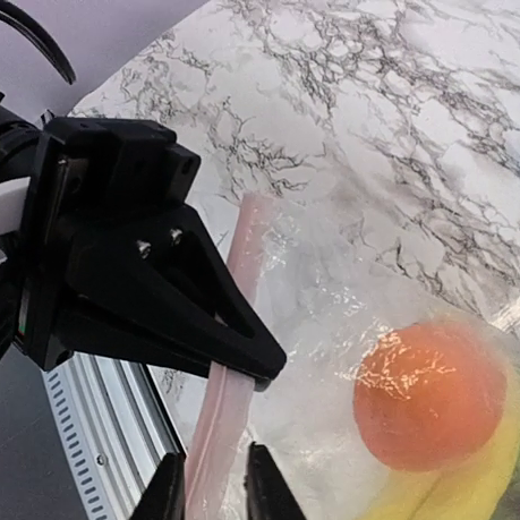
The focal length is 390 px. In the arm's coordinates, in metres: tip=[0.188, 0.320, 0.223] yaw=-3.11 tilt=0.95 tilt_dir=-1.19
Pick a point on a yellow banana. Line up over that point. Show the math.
Yellow banana: pixel (443, 487)
Going straight down, the gripper lands at: (332, 436)
Offset right in the picture ≈ 0.081 m
Offset up in the picture ≈ -0.047 m
Picture right, in the arm's axes = (cos(yaw), sin(yaw)) = (cos(-3.11), sin(-3.11)) = (-1.000, -0.032)
Picture up, in the arm's axes = (-sin(yaw), cos(yaw)) = (0.032, -1.000)
Move = offset right × picture right + offset up × picture up = 0.081 × (-1.000, -0.032) + (-0.047) × (0.032, -1.000) = (-0.083, 0.044) m
Goal = tip + move = (0.188, 0.320) + (-0.083, 0.044) = (0.105, 0.364) m
Length of the move = √((-0.083)² + 0.044²) = 0.094 m
Lined up before moving (within 0.02 m)? 0.094 ≥ 0.02, so no
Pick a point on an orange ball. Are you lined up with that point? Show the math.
Orange ball: pixel (429, 394)
Going straight down, the gripper lands at: (332, 436)
Offset right in the picture ≈ 0.075 m
Offset up in the picture ≈ 0.020 m
Picture right, in the arm's axes = (cos(yaw), sin(yaw)) = (cos(-3.11), sin(-3.11)) = (-1.000, -0.032)
Picture up, in the arm's axes = (-sin(yaw), cos(yaw)) = (0.032, -1.000)
Move = offset right × picture right + offset up × picture up = 0.075 × (-1.000, -0.032) + 0.020 × (0.032, -1.000) = (-0.074, -0.022) m
Goal = tip + move = (0.188, 0.320) + (-0.074, -0.022) = (0.114, 0.298) m
Length of the move = √((-0.074)² + (-0.022)²) = 0.077 m
Lined up (within 0.02 m)? 0.077 ≥ 0.02, so no
